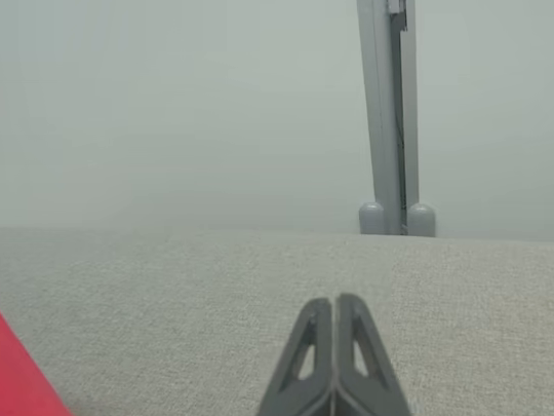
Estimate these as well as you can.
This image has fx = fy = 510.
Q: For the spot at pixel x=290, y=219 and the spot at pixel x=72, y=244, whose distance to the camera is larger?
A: the spot at pixel x=290, y=219
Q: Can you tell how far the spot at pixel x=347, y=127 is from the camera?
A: 71.6 cm
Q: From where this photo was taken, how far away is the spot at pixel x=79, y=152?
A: 91.6 cm
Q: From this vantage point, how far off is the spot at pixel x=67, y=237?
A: 50.4 cm
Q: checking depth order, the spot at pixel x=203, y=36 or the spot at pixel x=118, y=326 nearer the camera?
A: the spot at pixel x=118, y=326
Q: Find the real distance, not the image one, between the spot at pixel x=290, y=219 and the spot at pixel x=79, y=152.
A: 39.0 cm
